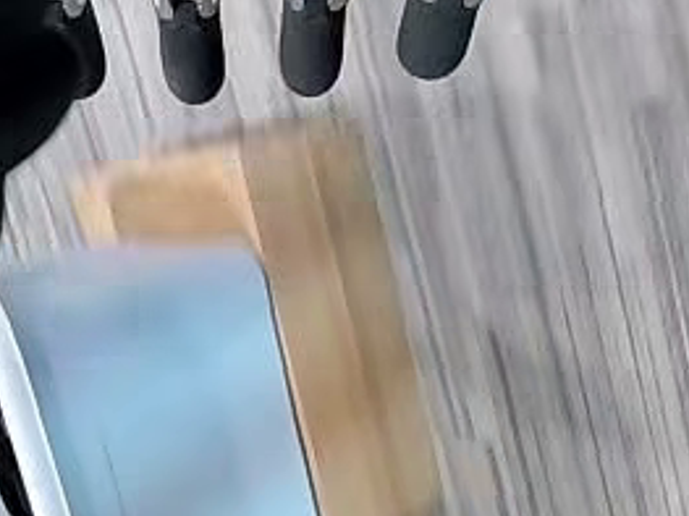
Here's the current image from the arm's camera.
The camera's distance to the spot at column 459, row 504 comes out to 0.84 metres.
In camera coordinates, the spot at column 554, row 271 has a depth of 0.66 metres.
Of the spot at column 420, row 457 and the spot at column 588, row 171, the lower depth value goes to the spot at column 588, row 171.
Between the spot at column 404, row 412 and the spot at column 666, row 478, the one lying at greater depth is the spot at column 404, row 412.
